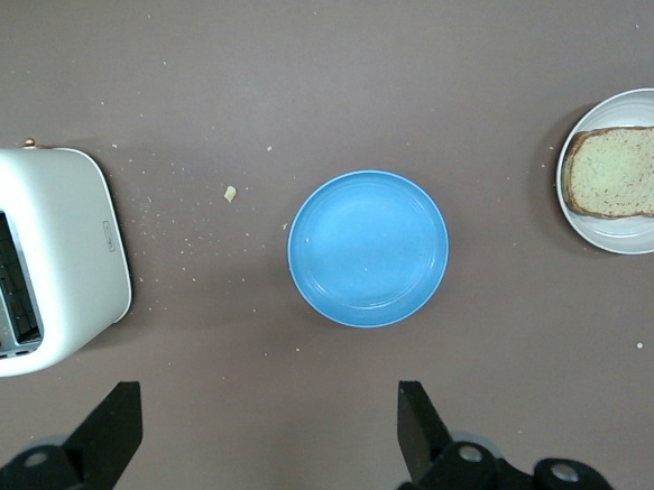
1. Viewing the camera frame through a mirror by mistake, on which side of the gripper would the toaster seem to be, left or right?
Right.
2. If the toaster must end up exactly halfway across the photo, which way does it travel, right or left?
Right.
